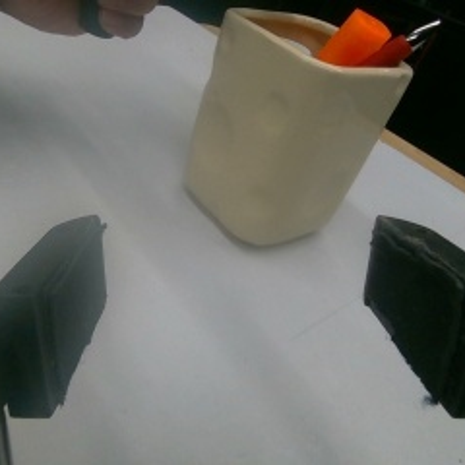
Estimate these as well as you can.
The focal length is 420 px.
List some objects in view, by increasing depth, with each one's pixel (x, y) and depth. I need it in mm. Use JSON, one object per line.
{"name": "cream ceramic cup", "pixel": [281, 134], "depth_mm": 194}
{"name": "red pen", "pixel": [398, 49], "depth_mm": 207}
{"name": "orange marker", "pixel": [363, 33], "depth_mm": 209}

